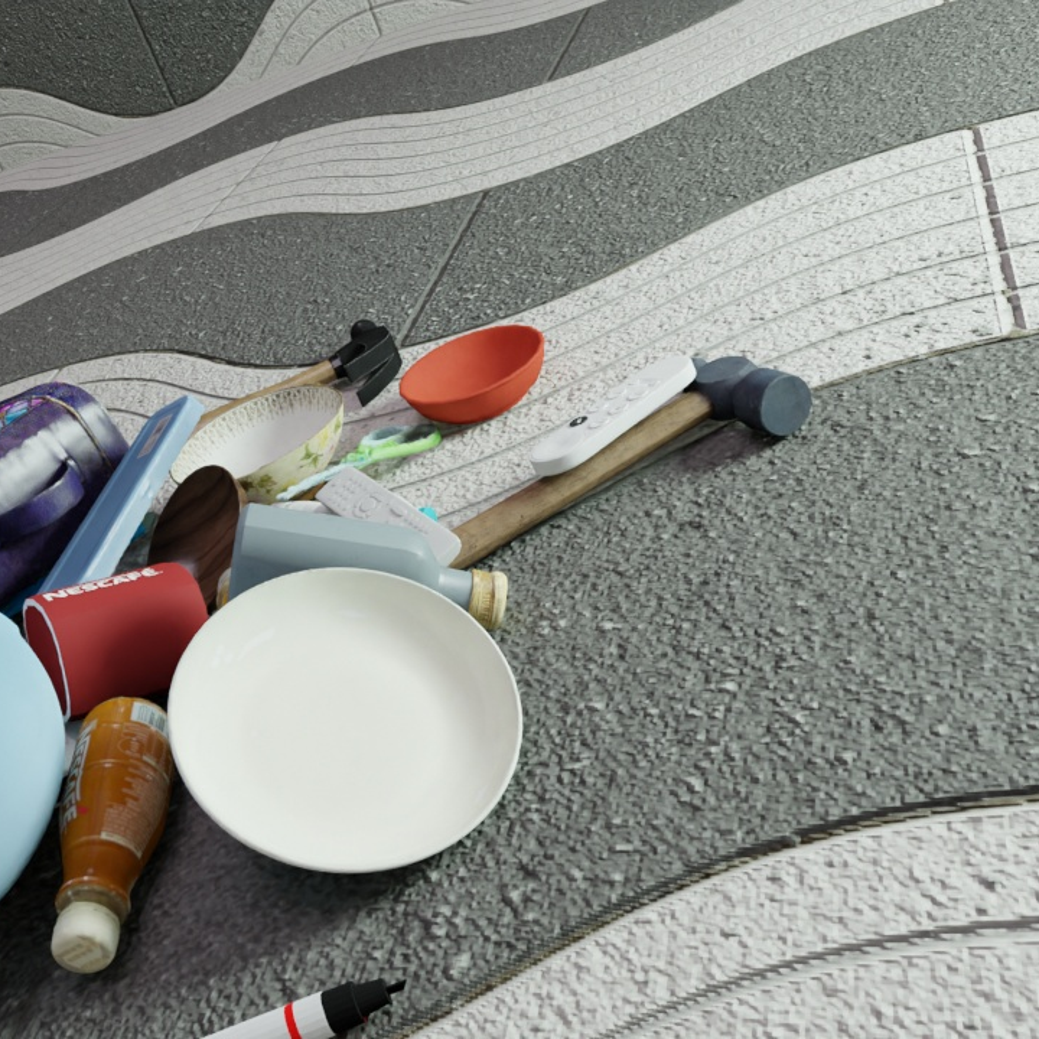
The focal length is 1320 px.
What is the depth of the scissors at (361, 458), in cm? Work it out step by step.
Edges: (275, 497), (442, 436)
True size across the line of sight ≈ 13.3 cm
Size in the image = sqrt((442 - 275)^2 + (497 - 436)^2) = 178 px
Depth = focal length * true size / size in the image = 1320 * 13.3 / 178 = 98.6 cm
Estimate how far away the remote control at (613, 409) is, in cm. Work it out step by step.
Edges: (535, 472), (694, 359)
True size across the line of sight ≈ 12.9 cm
Size in the image = sqrt((694 - 535)^2 + (472 - 359)^2) = 195 px
Depth = focal length * true size / size in the image = 1320 * 12.9 / 195 = 87.3 cm
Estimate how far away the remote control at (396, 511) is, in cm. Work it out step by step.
Edges: (329, 481), (454, 560)
True size across the line of sight ≈ 9.7 cm
Size in the image = sqrt((454 - 329)^2 + (560 - 481)^2) = 148 px
Depth = focal length * true size / size in the image = 1320 * 9.7 / 148 = 86.5 cm
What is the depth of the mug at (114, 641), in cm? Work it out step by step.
Edges: (34, 652), (205, 602)
True size across the line of sight ≈ 11.5 cm
Size in the image = sqrt((205 - 34)^2 + (652 - 602)^2) = 178 px
Depth = focal length * true size / size in the image = 1320 * 11.5 / 178 = 85.3 cm
